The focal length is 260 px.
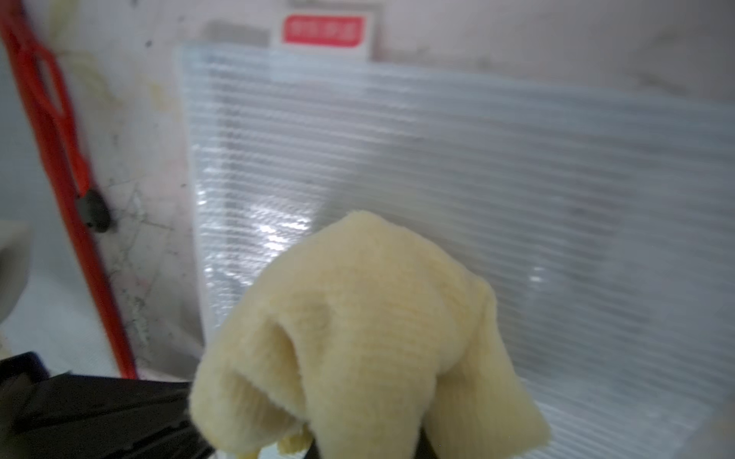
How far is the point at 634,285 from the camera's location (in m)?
0.072

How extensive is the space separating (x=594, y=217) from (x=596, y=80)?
0.107ft

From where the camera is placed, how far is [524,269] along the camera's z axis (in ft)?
0.261

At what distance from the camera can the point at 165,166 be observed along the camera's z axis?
114mm

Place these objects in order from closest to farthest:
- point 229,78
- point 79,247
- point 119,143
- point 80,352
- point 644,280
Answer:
1. point 644,280
2. point 229,78
3. point 119,143
4. point 79,247
5. point 80,352

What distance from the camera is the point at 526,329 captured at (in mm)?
85

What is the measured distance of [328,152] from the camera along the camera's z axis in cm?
8.7

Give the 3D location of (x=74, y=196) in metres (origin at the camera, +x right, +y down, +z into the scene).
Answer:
(-0.158, -0.015, 0.140)

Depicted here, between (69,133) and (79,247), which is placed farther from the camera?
(79,247)

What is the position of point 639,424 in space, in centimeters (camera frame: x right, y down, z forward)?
(8.8, 5.9, 8.2)

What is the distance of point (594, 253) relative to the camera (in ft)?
0.238

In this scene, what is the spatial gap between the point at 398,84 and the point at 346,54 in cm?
1.8

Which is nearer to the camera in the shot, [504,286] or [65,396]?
[504,286]

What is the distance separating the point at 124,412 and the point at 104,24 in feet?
0.482

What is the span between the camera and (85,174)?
13.3 cm

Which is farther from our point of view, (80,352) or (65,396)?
(80,352)

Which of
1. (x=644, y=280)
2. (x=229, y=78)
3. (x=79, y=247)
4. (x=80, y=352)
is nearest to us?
(x=644, y=280)

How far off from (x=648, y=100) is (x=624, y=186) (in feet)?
0.063

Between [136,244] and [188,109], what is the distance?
0.083 metres

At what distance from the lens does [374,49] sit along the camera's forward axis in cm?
7.4

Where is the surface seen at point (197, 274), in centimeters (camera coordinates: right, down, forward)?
(-8.3, 2.2, 12.8)

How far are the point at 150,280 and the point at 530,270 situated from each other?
18.3 cm

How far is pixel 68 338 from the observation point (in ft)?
0.656
